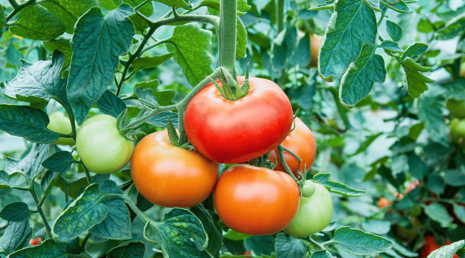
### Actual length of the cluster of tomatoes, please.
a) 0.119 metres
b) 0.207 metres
b) 0.207 metres

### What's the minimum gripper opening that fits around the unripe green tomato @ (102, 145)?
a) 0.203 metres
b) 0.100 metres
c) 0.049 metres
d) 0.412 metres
c) 0.049 metres

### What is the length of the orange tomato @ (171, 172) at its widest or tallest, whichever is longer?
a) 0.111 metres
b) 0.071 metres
b) 0.071 metres

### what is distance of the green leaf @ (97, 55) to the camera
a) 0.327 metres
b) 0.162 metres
a) 0.327 metres

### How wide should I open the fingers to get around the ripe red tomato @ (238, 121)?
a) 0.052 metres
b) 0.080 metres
b) 0.080 metres

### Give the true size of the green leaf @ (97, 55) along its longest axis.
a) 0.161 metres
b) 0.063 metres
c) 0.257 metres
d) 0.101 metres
d) 0.101 metres

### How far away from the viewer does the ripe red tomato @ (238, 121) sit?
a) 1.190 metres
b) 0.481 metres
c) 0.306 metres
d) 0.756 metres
c) 0.306 metres

